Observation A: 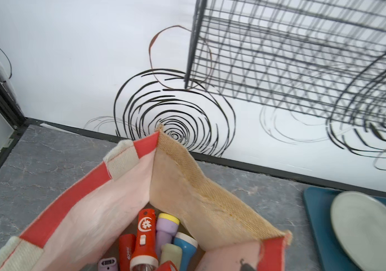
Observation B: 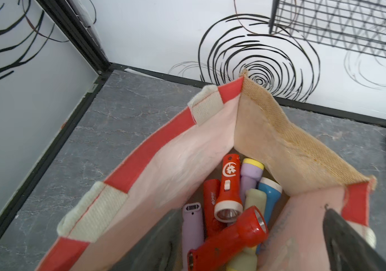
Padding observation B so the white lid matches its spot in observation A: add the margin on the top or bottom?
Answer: top
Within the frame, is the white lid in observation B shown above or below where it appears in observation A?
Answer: above
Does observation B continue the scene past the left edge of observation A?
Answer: yes
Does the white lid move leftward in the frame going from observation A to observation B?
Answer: no
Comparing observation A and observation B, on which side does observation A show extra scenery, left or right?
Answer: right
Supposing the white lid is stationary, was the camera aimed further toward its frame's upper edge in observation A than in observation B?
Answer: yes
